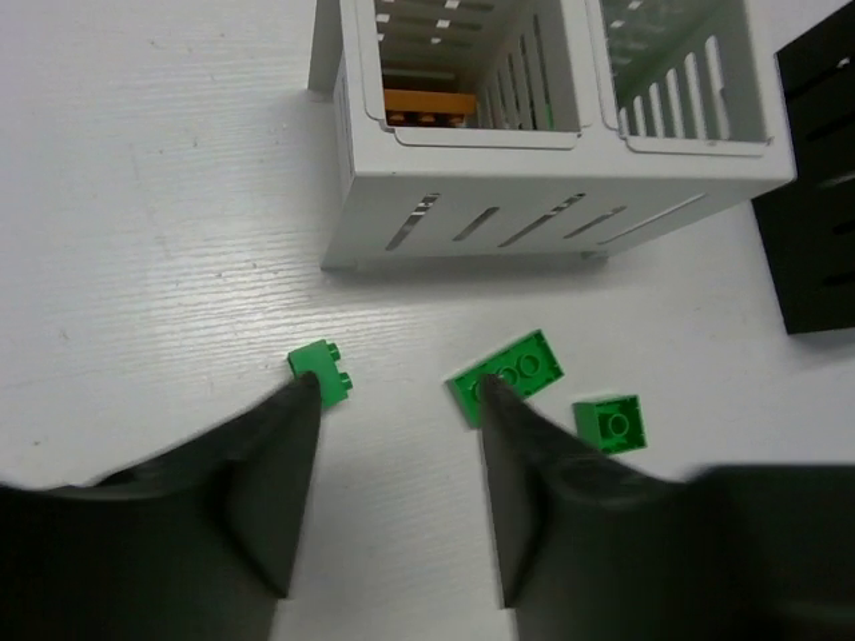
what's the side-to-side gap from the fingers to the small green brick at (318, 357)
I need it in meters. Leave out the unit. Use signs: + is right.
-0.043
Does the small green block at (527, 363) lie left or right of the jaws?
right
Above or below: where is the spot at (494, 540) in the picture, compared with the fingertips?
Below.
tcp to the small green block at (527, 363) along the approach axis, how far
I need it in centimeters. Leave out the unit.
9.8
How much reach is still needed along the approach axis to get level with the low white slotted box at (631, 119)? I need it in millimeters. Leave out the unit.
200
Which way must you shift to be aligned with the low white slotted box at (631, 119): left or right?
right
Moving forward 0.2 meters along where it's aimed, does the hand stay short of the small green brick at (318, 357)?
No.
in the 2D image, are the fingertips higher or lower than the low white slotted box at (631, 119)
Lower.
